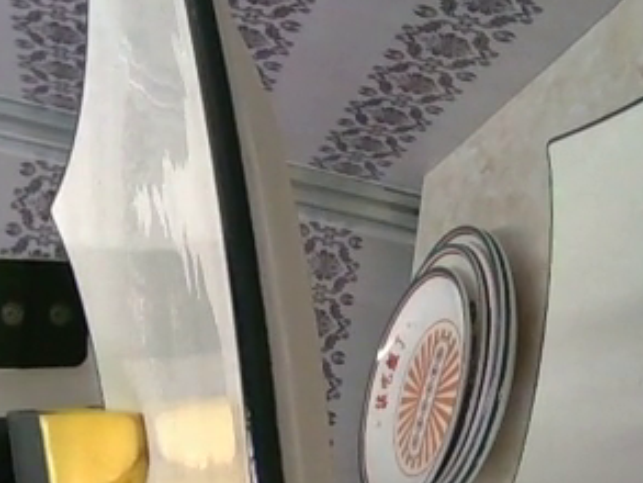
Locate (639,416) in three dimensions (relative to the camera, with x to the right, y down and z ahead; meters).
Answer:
(0.151, 0.083, 0.410)

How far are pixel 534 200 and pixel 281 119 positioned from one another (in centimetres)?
25.9

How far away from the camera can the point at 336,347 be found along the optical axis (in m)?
0.836

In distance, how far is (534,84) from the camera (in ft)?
2.069

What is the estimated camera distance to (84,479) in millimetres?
238

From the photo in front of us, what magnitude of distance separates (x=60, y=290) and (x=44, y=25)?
15.68 inches

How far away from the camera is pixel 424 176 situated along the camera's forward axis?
2.699 ft

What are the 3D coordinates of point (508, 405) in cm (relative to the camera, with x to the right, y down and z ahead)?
(11.9, 10.5, 55.1)

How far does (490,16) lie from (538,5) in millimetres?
33

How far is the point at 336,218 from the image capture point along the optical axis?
86.6cm

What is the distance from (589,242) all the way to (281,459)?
1.433 feet

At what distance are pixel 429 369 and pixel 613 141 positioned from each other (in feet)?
0.703

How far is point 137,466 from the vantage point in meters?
0.242

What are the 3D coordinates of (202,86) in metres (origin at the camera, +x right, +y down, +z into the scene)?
(-0.011, -0.014, 0.083)

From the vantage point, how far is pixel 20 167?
0.801 m

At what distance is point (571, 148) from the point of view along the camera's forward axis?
506mm

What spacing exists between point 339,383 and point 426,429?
0.787 feet

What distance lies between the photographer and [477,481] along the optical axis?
1.870 feet
